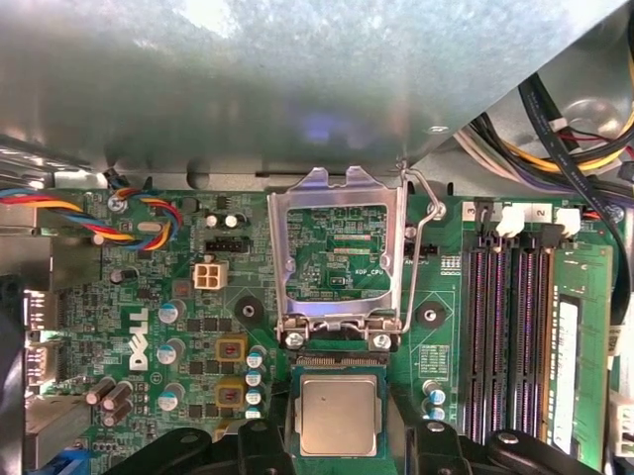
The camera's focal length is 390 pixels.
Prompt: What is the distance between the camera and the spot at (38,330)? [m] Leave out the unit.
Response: 0.159

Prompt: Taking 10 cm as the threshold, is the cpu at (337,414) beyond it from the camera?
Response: yes

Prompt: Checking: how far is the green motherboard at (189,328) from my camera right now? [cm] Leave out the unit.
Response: 16.3

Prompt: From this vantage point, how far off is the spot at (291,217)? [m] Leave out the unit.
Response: 0.163

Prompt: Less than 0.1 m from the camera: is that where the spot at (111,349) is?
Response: no

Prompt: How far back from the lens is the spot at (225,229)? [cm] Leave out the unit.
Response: 16.0

